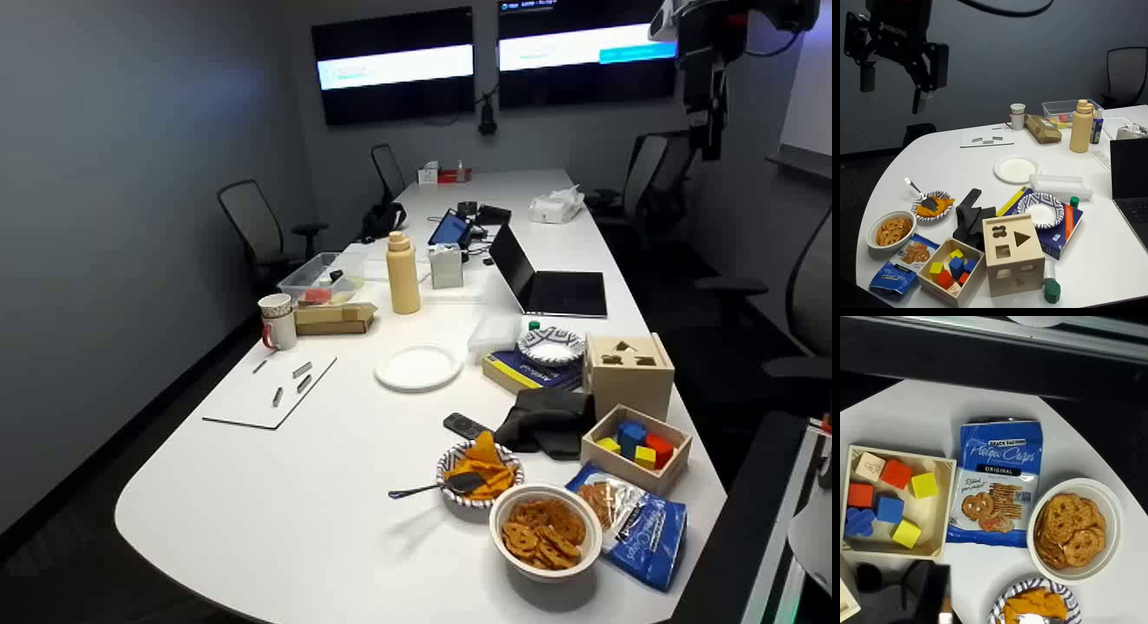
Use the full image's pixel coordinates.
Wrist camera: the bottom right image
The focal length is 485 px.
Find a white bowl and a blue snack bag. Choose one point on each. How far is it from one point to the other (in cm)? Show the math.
White bowl: pixel (1115, 527), depth: about 71.6 cm
Blue snack bag: pixel (997, 476), depth: about 67.4 cm
Offset across the image: about 19.0 cm
Depth offset = 71.6 - 67.4 = 4.2 cm
Distance = sqrt(offset across the image^2 + depth offset^2) = sqrt(19.0^2 + 4.2^2) = 19.5 cm
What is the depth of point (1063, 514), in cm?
71.0
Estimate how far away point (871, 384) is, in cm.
139.4
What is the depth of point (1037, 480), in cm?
69.4
